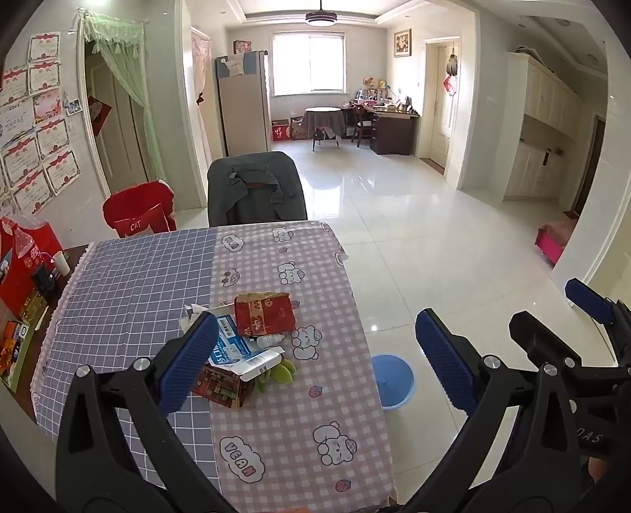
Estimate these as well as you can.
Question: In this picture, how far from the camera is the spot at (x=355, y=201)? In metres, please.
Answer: Roughly 2.437 m

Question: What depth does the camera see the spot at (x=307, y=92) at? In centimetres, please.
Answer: Roughly 424.6 cm

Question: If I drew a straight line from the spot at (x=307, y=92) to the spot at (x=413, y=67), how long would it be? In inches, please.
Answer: Roughly 85.6 in

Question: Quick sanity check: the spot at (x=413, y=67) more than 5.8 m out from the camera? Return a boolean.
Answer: False

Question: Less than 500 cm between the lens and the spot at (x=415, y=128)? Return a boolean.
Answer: True

